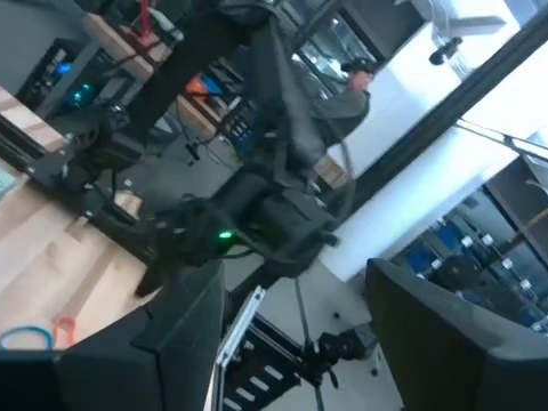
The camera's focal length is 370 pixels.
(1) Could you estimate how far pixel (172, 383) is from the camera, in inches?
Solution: about 2.5 in
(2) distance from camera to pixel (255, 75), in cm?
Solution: about 44.1 cm
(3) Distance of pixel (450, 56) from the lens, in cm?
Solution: about 389.3 cm
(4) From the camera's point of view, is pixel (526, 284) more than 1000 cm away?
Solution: no
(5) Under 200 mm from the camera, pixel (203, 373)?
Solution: yes
